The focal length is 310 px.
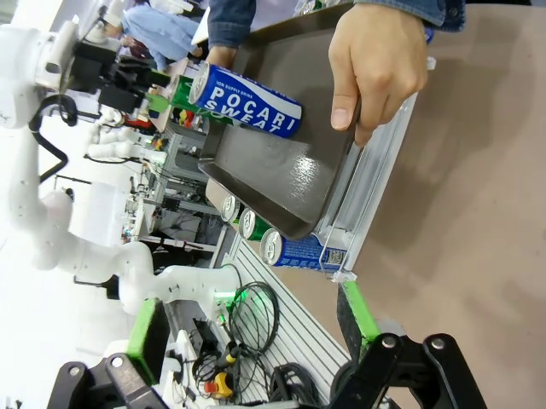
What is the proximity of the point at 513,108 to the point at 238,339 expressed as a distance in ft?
3.233

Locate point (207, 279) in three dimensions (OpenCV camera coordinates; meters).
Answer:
(-0.217, 0.221, 0.984)

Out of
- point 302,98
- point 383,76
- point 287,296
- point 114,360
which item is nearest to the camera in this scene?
point 114,360

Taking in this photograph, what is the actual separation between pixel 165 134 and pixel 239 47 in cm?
213.6

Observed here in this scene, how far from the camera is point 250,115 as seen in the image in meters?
0.343

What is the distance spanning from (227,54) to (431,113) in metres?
0.394

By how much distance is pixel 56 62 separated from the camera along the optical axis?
29.3 cm

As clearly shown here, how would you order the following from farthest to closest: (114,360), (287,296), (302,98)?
(287,296) → (302,98) → (114,360)

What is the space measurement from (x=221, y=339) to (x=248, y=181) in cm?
80.8

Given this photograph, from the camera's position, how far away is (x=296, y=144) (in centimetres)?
38.1

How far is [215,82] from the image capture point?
30.5 cm

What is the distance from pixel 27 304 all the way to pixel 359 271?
7.341ft

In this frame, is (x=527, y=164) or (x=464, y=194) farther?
(x=464, y=194)

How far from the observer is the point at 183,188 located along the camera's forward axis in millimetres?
2998

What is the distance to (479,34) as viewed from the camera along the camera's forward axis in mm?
332

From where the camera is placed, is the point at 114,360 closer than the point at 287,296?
Yes

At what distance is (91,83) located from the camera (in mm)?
367

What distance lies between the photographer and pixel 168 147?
2486 millimetres

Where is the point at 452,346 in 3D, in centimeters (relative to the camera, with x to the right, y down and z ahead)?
(6.2, 4.6, 8.7)

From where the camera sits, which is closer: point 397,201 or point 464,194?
point 464,194

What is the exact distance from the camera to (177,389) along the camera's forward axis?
45.17 inches

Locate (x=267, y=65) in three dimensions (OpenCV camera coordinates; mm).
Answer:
(-11, -250, 486)

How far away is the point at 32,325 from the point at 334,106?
2.280m
